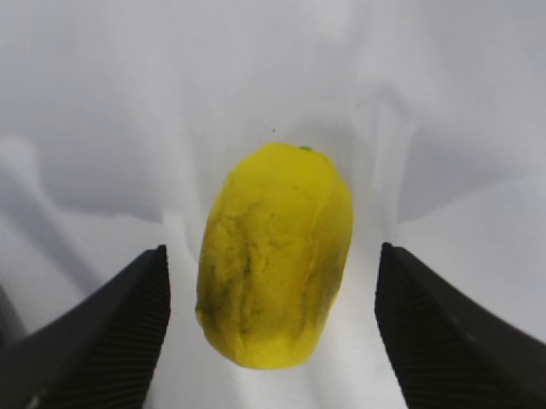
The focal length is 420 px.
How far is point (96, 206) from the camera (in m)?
0.159
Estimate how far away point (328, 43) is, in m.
0.146
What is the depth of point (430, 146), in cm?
14.3
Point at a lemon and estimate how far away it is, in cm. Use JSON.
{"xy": [273, 256], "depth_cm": 10.6}
